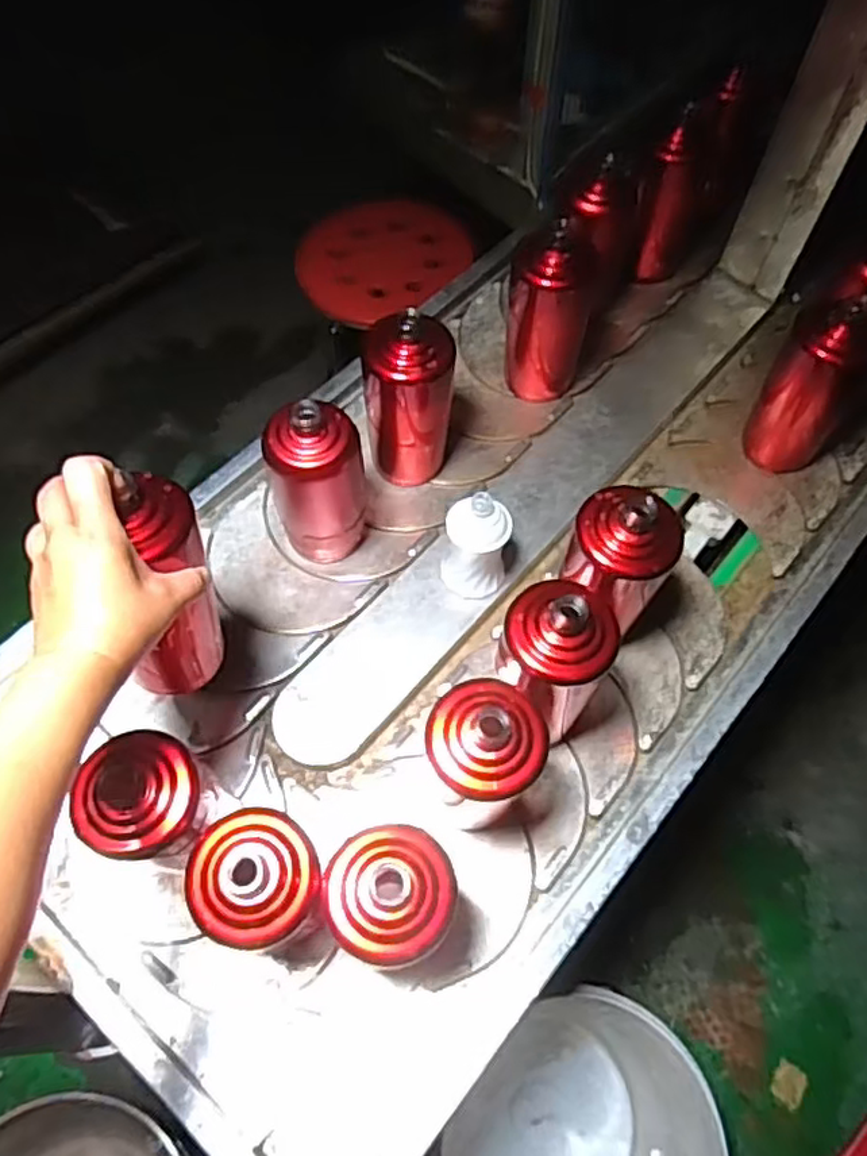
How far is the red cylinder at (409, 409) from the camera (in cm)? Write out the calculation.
Edge pixels: (409, 310), (409, 488)
Actual size ≈ 17.0 cm
Size in pixels = 488 - 310 = 178 px
Focal length ≈ 810 px
Distance = focal length × actual size / size in pixels = 810 × 17.0 / 178 = 77.4 cm
